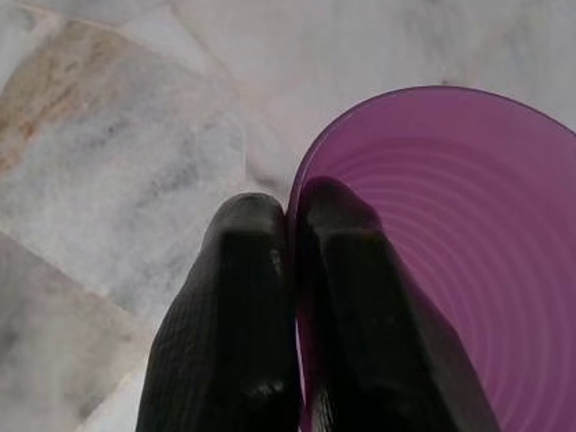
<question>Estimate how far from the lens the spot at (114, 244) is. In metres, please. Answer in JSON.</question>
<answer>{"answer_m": 0.741}</answer>
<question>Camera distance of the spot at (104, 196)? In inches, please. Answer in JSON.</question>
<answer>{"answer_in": 29.5}</answer>
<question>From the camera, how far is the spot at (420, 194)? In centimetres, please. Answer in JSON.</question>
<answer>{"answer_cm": 13.4}</answer>
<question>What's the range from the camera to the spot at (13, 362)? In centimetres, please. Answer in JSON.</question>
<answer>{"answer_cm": 74.5}</answer>
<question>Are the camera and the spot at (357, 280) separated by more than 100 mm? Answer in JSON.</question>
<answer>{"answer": false}</answer>
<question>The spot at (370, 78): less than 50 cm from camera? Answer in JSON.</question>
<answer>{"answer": false}</answer>
